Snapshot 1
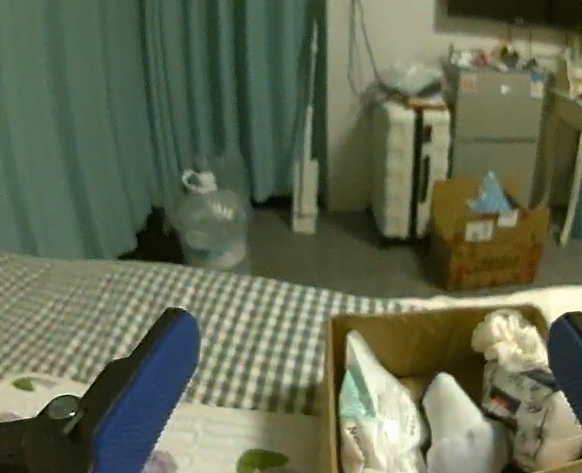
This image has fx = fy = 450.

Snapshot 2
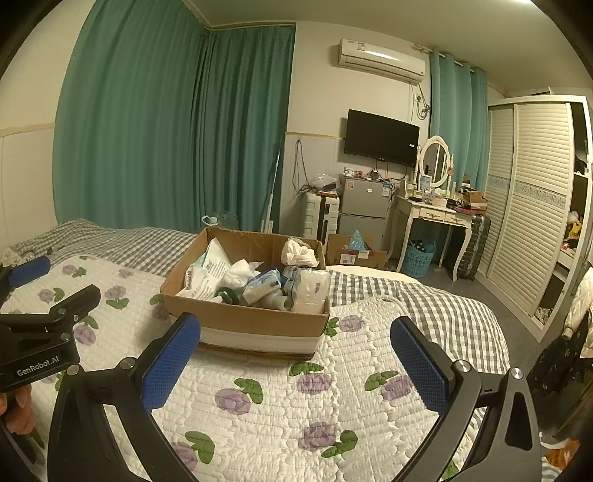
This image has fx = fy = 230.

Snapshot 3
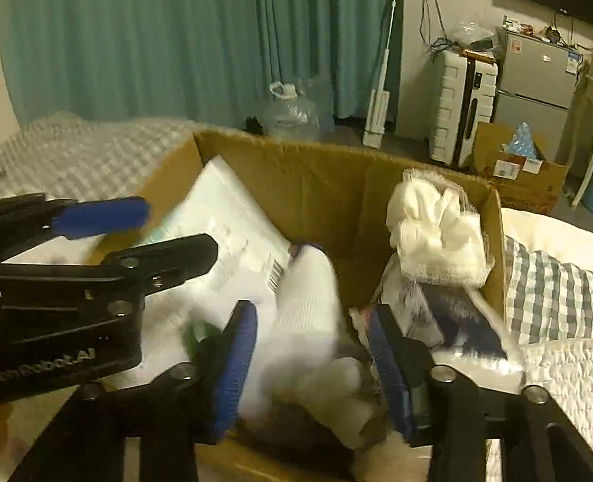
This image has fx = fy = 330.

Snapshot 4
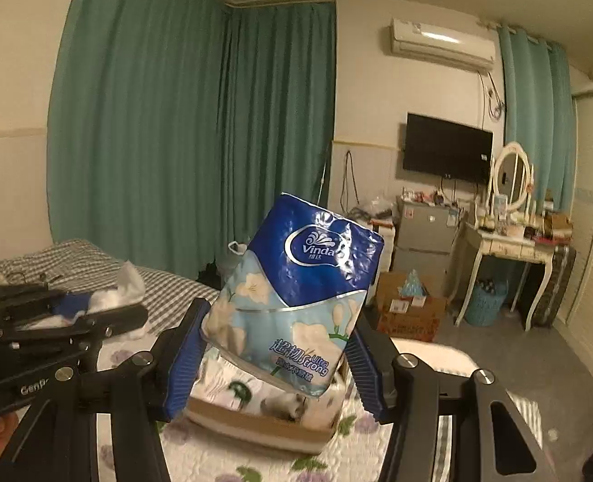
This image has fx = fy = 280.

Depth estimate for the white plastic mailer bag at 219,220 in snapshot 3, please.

Estimated at 0.20 m.

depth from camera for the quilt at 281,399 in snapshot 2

Its depth is about 0.25 m.

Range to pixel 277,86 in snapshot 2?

It's 1.73 m away.

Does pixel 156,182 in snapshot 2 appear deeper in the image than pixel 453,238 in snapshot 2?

no

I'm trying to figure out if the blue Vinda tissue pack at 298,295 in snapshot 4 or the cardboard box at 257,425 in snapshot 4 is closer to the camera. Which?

Going with the blue Vinda tissue pack.

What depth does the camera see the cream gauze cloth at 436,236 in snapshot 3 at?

That's 0.14 m.

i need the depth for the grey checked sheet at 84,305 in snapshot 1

It's roughly 0.57 m from the lens.

